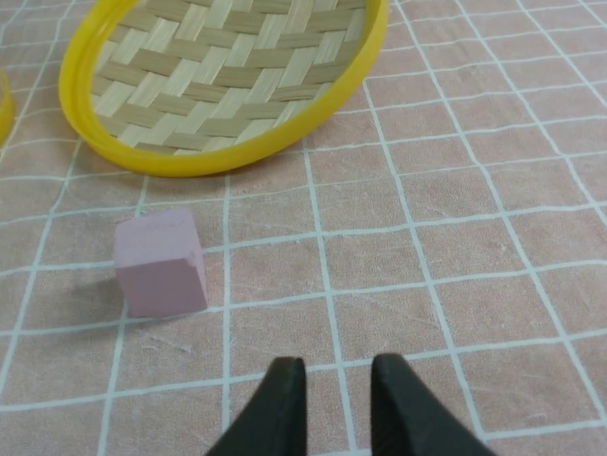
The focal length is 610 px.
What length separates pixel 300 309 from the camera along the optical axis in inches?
11.06

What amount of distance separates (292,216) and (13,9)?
42.4cm

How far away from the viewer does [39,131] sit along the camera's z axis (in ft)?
1.368

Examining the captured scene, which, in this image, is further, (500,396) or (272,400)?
(500,396)

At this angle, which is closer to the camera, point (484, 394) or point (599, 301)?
point (484, 394)

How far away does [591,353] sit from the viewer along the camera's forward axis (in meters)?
0.249

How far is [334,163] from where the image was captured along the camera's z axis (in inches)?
14.28

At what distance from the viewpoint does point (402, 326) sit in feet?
0.879

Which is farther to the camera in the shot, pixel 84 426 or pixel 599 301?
pixel 599 301

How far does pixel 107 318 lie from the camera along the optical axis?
11.33 inches

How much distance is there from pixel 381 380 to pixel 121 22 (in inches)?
16.94

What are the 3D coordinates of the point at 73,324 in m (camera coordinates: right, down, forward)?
(-0.107, 0.045, 0.286)

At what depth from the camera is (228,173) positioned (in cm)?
36.5

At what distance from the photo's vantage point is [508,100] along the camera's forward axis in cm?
39.7

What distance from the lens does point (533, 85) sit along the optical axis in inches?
16.08

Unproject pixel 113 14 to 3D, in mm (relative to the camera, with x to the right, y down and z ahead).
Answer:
(-142, -159, 464)

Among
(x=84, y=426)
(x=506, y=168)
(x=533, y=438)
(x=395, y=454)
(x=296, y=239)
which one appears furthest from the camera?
(x=506, y=168)

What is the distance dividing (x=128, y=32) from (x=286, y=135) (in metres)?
0.187

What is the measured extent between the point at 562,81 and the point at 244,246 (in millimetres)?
247

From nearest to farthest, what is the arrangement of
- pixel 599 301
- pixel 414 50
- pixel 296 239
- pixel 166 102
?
pixel 599 301 < pixel 296 239 < pixel 166 102 < pixel 414 50

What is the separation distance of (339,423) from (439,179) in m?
0.161

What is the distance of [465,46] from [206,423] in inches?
13.44

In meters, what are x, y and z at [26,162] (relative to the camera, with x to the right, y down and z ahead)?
(-0.174, -0.041, 0.389)
